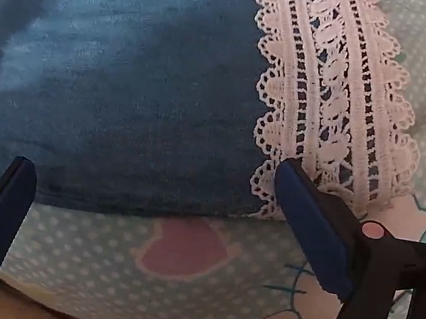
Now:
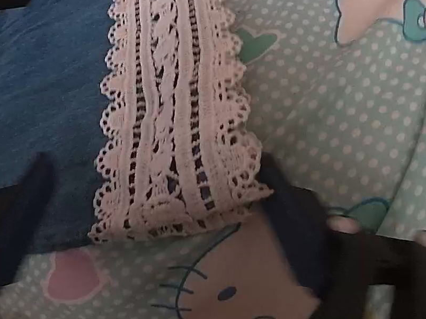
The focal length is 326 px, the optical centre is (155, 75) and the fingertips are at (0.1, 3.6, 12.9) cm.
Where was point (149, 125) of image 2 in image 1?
[314, 108]
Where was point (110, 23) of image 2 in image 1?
out of view
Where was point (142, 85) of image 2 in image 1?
[305, 62]
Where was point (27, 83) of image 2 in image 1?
[142, 11]
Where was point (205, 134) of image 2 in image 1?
[380, 131]
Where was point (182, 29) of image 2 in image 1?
[346, 18]
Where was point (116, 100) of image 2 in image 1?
[276, 67]
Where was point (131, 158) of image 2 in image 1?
[298, 141]
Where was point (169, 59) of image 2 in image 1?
[336, 44]
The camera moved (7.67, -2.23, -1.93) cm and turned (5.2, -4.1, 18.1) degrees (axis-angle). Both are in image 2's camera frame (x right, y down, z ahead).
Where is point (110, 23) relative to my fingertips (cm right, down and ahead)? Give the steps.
Same point in image 1: out of view, so can't triangulate
Depth by eye ≈ 19.0 cm
Right of the camera = (x - centre x) · depth / focal length = (110 - 155) · 19.0 / 326 = -2.6 cm
Down from the camera = (y - centre y) · depth / focal length = (23 - 75) · 19.0 / 326 = -3.0 cm
Offset = (right, down, depth) - fingertips = (-2.6, -3.0, 19.0) - (0.1, 3.6, 12.9) = (-2.7, -6.6, 6.1) cm
Is that point where the fingertips would close? no
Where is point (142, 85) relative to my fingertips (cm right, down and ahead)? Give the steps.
Same point in image 1: (305, 62)
Lens distortion: large, but it has little effect on this depth
Without the rotation = (305, 62) rotated by (-5.2, 4.1, -18.1) degrees = (326, 40)
Shift in x = 326 - 142 = 184 px
Pixels from centre = 326 - 155 = 171 px
Depth = (focal length · move right - pixels from centre · move ahead) / shift = (326 · 7.67 - 171 · (-1.93)) / 184 = (2500.42 - (-330.03)) / 184 = 2830.45 / 184 = 15.4 cm
Right of the camera = (x - centre x) · depth / focal length = (142 - 155) · 15.4 / 326 = -0.6 cm
Down from the camera = (y - centre y) · depth / focal length = (85 - 75) · 15.4 / 326 = 0.5 cm
Offset = (right, down, depth) - fingertips = (-0.6, 0.5, 15.4) - (0.1, 3.6, 12.9) = (-0.7, -3.1, 2.5) cm
Is that point where the fingertips would close? no
